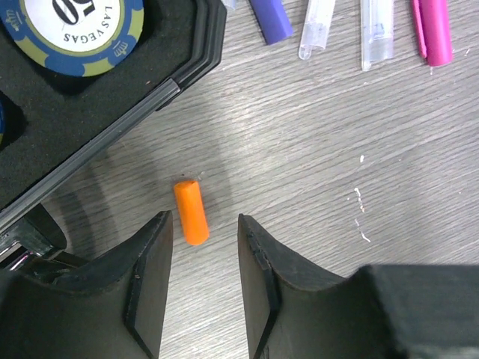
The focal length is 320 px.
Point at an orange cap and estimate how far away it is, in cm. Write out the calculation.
Location: (192, 212)
Edge pixels: (184, 177), (198, 245)
Apparent size = √((198 - 184)² + (245 - 177)²) = 69 px
Real size ≈ 3.6 cm
Distance = focal length · real size / apparent size = 320 · 3.6 / 69 = 16.7 cm
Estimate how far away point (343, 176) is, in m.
0.184
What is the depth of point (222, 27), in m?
0.102
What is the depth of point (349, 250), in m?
0.198
